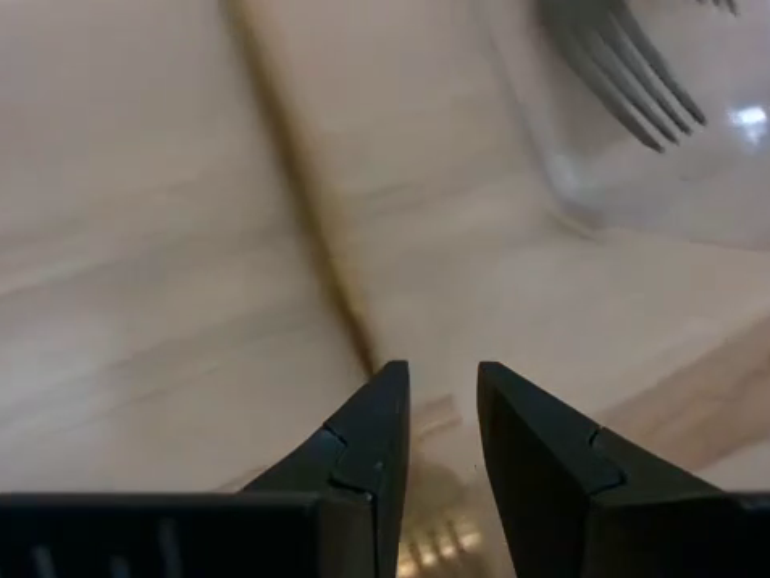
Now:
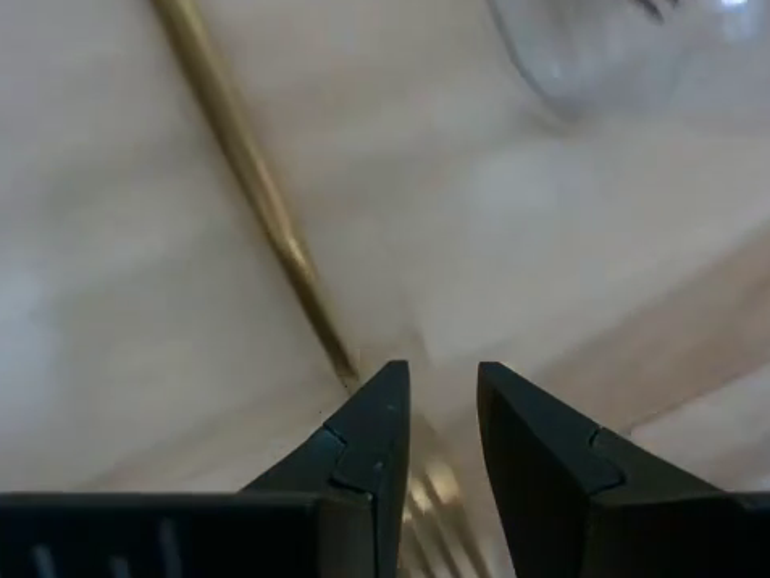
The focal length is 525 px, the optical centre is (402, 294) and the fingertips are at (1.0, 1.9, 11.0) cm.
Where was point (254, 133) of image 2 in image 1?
[334, 219]
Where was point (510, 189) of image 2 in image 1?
[536, 279]
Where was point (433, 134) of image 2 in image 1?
[475, 230]
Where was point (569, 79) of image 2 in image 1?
[586, 187]
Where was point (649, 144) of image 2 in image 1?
[655, 246]
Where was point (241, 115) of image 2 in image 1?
[327, 201]
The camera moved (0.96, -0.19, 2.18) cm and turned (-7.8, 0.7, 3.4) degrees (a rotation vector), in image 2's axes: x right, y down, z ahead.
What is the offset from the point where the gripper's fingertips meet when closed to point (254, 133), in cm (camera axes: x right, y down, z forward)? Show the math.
Same point in image 1: (334, 219)
Lens distortion: small
Corrected for the turn = (334, 219) rotated by (7.8, -0.7, -3.4) degrees = (319, 149)
Disparity in x = 319 - 254 = 65 px
Pixels from centre = 319 - 402 = -83 px
Depth = (focal length * move right - pixels from centre * move ahead) / disparity = (525 * 0.96 - (-83) * 2.18) / 65 = (504 - (-180.94)) / 65 = 684.94 / 65 = 10.5 cm
Right of the camera = (x - centre x) * depth / focal length = (254 - 402) * 10.5 / 525 = -3.0 cm
Down from the camera = (y - centre y) * depth / focal length = (133 - 294) * 10.5 / 525 = -3.2 cm
Offset = (right, down, depth) - fingertips = (-3.0, -3.2, 10.5) - (1.0, 1.9, 11.0) = (-4.0, -5.1, -0.5) cm
Between the fingers? no
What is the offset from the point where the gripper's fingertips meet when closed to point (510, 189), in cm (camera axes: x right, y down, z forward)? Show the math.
Same point in image 1: (536, 279)
Lens distortion: small
Corrected for the turn = (536, 279) rotated by (7.8, -0.7, -3.4) degrees = (528, 199)
Disparity in x = 528 - 510 = 18 px
Pixels from centre = 528 - 402 = 126 px
Depth = (focal length * move right - pixels from centre * move ahead) / disparity = (525 * 0.96 - 126 * 2.18) / 18 = (504 - 274.68) / 18 = 229.32 / 18 = 12.7 cm
Right of the camera = (x - centre x) * depth / focal length = (510 - 402) * 12.7 / 525 = 2.6 cm
Down from the camera = (y - centre y) * depth / focal length = (189 - 294) * 12.7 / 525 = -2.5 cm
Offset = (right, down, depth) - fingertips = (2.6, -2.5, 12.7) - (1.0, 1.9, 11.0) = (1.6, -4.4, 1.7) cm
Between the fingers? no
